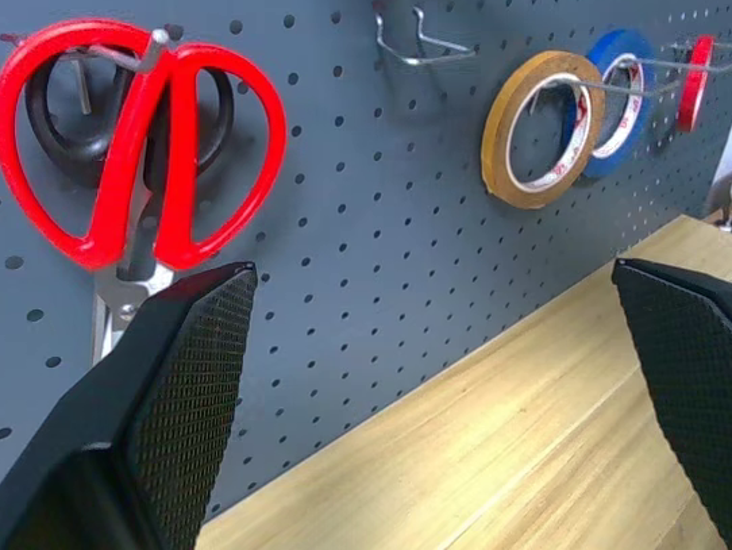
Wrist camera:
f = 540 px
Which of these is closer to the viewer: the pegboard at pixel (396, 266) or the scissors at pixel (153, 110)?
scissors
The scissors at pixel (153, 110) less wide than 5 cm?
No.
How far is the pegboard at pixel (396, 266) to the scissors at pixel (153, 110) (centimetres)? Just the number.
19
